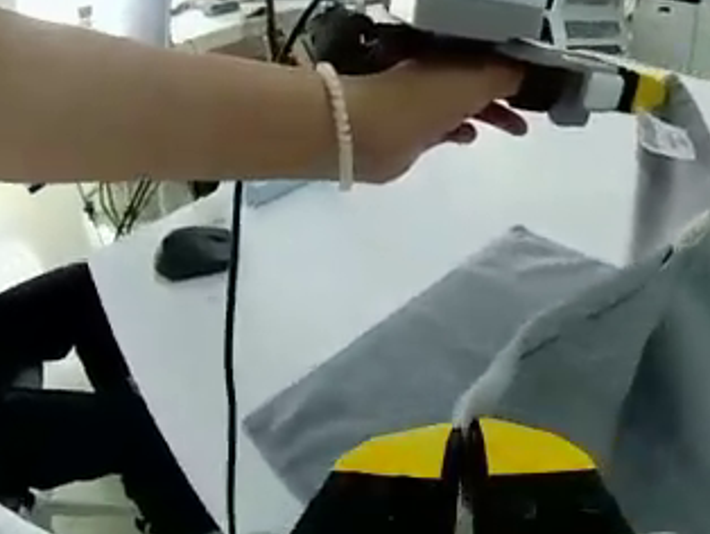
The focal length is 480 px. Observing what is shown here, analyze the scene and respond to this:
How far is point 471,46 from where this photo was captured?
209mm

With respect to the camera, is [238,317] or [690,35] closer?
[238,317]

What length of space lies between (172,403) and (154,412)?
0.059 feet

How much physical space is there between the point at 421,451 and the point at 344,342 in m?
0.296

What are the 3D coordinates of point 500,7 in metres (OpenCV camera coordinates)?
(0.062, -0.117, 0.186)

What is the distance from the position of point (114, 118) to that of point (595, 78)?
8.92 inches

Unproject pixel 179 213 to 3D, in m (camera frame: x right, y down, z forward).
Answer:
(-0.233, -0.064, 0.600)

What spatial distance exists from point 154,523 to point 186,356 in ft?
1.974

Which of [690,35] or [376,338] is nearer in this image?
[376,338]

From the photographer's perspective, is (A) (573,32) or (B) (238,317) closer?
(B) (238,317)

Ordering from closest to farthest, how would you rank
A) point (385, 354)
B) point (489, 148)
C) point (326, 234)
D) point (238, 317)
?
point (385, 354) < point (238, 317) < point (326, 234) < point (489, 148)

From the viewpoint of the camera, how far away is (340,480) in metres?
0.090

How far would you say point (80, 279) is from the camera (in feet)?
2.743

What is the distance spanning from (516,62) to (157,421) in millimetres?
360

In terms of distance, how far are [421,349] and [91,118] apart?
0.957 feet

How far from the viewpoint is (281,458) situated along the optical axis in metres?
0.315

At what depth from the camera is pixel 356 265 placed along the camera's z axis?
0.474 meters

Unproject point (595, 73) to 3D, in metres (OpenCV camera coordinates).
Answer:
(0.121, -0.099, 0.208)

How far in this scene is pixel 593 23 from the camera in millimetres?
1961

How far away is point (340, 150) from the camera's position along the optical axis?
7.79 inches

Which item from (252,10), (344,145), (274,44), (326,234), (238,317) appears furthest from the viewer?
(252,10)

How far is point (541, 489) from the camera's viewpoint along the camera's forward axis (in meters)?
0.080

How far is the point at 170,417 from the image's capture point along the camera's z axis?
1.159 ft
